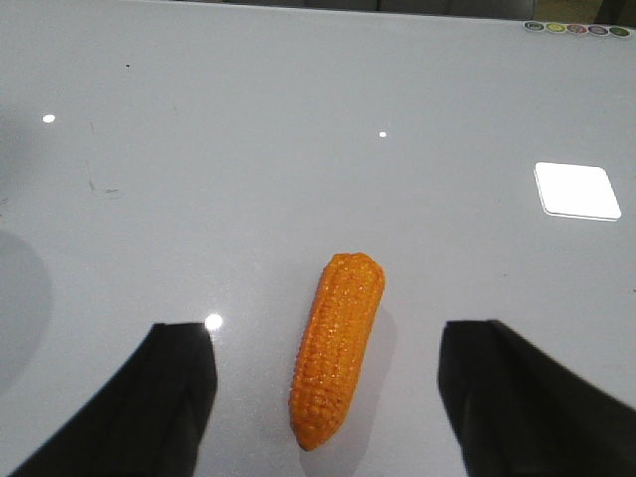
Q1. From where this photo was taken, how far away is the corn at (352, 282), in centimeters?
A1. It's about 33.5cm away.

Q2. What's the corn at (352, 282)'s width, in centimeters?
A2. Somewhere near 3.9cm.

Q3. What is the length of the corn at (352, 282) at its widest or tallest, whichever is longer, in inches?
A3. Around 5.2in, longest side.

